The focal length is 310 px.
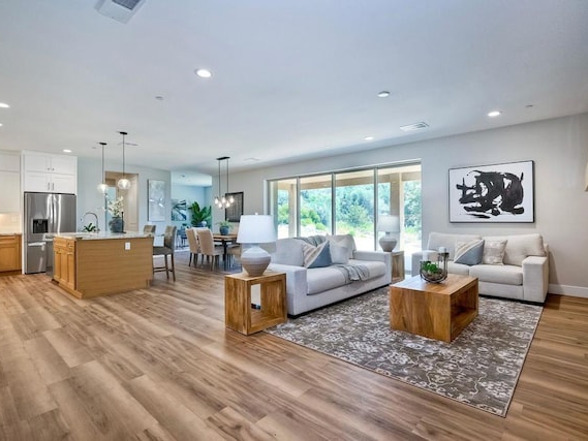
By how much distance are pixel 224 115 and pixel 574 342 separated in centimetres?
452

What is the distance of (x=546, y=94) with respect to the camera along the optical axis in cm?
353

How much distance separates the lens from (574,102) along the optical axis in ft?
12.4

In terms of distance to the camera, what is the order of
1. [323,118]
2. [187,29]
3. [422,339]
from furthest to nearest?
[323,118], [422,339], [187,29]

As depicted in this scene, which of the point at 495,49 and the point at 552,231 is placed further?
the point at 552,231

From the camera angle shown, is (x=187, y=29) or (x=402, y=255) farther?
(x=402, y=255)

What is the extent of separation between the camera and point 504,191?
4801 mm

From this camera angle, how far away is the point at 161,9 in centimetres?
213

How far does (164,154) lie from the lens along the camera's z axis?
22.5 feet

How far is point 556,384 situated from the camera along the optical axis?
2.07 meters

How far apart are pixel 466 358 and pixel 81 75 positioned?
4290 millimetres

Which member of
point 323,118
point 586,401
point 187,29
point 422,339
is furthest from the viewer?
point 323,118

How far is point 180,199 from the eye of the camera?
44.7ft

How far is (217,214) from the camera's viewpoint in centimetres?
988

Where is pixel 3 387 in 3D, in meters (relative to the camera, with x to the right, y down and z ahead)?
(-1.96, 1.13, 2.16)

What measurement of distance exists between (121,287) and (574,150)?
6875 mm

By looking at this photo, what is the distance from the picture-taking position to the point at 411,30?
233 cm

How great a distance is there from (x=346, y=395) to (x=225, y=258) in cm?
560

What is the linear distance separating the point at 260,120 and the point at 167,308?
9.26 feet

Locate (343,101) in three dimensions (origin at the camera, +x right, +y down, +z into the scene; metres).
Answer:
(0.60, -1.44, 3.78)

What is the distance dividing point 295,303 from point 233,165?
571cm

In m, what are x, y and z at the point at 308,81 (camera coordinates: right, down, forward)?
(0.15, -1.43, 3.22)
